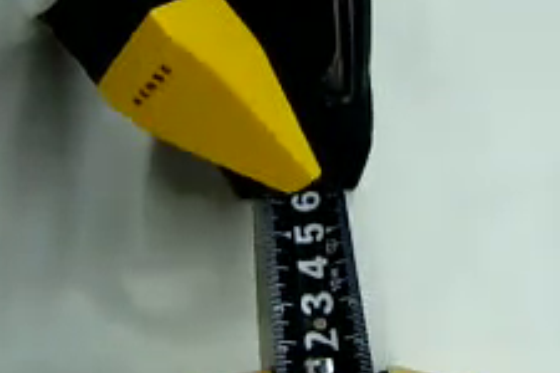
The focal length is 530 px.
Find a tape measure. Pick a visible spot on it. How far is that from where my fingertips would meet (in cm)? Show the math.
Where the fingertips would meet: pixel (329, 367), depth ≈ 12.5 cm
Tape measure: pixel (309, 299), depth ≈ 12.4 cm
Ahead = object depth − fingertip depth = 12.4 − 12.5 = -0.1 cm
Right of the fingertips ≈ -0.5 cm
Down from the fingertips ≈ -2.0 cm
Straight-line distance = √(ahead² + right² + down²) = √((-0.1)² + (-0.5)² + (-2.0)²) = 2.1 cm
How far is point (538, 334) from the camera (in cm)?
12.9
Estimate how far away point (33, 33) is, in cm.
20.9
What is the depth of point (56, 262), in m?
0.147
